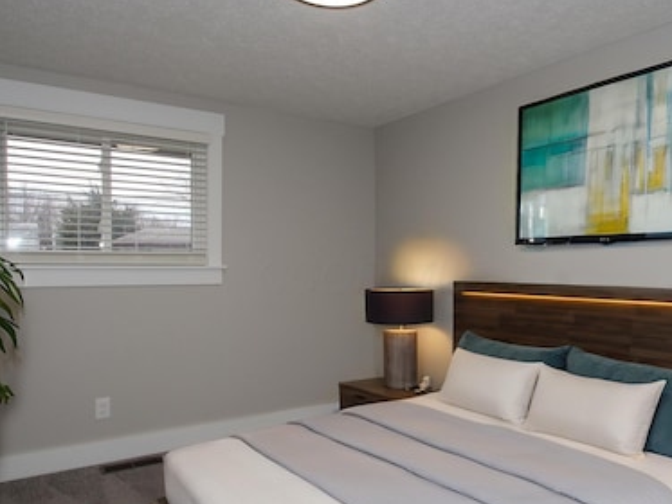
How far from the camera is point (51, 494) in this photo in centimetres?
327

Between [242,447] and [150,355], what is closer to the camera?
[242,447]

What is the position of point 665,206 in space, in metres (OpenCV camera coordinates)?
(1.69, -0.23, 2.66)

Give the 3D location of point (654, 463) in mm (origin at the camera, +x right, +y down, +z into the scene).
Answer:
(1323, 877, 2109)

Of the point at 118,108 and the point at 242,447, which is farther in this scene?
the point at 118,108

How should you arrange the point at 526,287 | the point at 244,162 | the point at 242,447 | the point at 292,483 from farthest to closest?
the point at 244,162, the point at 526,287, the point at 242,447, the point at 292,483

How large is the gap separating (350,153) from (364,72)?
1321 mm

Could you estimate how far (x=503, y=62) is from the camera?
3262 millimetres

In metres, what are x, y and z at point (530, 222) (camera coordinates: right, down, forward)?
(1.24, -0.19, 3.36)

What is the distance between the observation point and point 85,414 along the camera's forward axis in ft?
12.2

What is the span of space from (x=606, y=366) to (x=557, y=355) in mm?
330

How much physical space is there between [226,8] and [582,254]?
2332mm

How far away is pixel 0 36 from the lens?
3.09m

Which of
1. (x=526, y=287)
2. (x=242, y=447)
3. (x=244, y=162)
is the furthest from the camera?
(x=244, y=162)

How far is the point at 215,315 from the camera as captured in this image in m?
4.17

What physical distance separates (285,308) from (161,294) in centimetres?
100

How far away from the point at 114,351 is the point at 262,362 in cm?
110

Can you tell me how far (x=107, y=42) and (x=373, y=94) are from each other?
5.68 ft

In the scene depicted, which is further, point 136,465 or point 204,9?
point 136,465

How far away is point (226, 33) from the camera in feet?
9.74

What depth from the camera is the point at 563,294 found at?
312 centimetres

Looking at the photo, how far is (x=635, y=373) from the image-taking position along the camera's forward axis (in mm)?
2492

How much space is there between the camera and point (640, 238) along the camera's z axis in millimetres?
2763
